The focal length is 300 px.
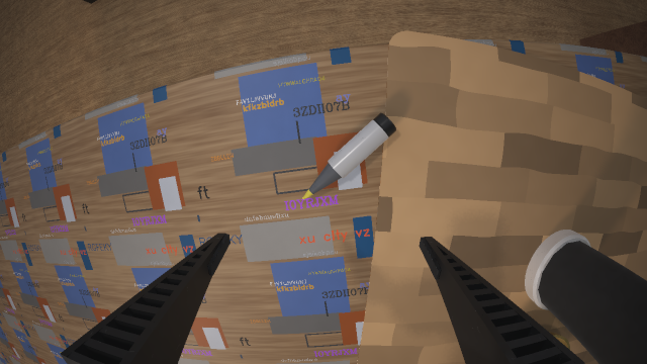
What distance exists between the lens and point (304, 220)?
10.08 inches

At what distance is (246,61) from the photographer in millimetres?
1070

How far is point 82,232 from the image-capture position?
0.901 ft

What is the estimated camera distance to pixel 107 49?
1.076 meters

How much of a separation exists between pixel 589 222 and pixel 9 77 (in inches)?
104.86

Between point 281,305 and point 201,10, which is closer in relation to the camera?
point 281,305

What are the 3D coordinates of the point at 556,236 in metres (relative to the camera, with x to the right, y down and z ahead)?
(0.238, 0.056, 0.237)

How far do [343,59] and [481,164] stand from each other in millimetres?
148

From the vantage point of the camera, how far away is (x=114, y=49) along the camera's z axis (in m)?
1.075

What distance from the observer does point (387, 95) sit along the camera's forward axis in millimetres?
232

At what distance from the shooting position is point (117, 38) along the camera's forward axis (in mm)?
1064

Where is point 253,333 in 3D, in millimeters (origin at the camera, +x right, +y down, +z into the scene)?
(-73, 159, 282)

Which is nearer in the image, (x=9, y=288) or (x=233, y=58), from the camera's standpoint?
(x=9, y=288)

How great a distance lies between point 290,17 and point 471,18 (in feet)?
2.393

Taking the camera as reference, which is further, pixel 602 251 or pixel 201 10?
pixel 201 10

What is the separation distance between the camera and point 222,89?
23.8 centimetres

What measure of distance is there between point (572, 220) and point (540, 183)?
71mm

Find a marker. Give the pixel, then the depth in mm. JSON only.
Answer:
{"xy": [354, 153], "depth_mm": 223}
